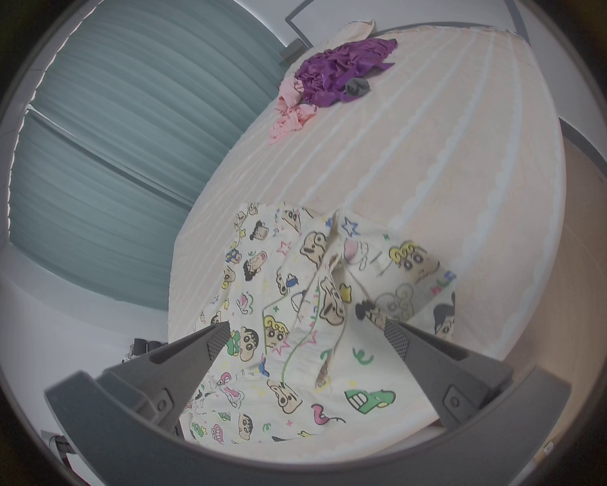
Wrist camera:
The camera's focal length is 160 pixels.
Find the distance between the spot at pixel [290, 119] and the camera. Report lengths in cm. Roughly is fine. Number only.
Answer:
41
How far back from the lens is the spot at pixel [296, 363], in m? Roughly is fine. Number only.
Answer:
0.15
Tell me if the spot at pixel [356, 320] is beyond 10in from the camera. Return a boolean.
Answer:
false
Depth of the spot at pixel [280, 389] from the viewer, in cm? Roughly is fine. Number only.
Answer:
16
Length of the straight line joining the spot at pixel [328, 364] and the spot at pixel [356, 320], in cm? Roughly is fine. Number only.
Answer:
5
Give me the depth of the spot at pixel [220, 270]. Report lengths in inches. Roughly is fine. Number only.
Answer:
15
